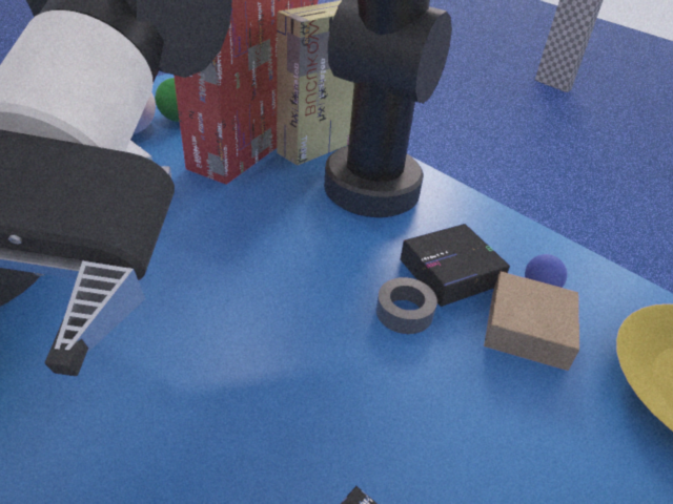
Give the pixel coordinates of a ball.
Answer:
[547, 270]

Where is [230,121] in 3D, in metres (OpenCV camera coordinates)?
(-0.114, -0.142, 0.595)

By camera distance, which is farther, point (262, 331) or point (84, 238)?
point (262, 331)

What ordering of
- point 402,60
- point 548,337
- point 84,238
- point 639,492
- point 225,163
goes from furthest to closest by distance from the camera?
1. point 225,163
2. point 402,60
3. point 548,337
4. point 639,492
5. point 84,238

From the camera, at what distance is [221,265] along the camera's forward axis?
525 millimetres

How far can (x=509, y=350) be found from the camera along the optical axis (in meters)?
0.46

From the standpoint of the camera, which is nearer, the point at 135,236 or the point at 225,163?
the point at 135,236

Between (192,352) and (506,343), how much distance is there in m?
0.26

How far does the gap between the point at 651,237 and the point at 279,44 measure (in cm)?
185.1

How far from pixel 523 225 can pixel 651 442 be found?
0.28 m

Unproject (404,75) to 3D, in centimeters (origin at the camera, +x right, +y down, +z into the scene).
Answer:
(6.3, -16.4, 49.8)

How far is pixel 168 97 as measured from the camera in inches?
27.53

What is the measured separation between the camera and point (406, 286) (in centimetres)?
49.2

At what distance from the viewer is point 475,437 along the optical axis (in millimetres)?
396

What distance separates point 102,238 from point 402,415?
25.8cm

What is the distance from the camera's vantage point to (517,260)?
561mm

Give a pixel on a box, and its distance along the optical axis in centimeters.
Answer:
[453, 263], 50.8 centimeters

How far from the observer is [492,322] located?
44.8cm

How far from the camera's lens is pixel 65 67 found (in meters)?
0.28
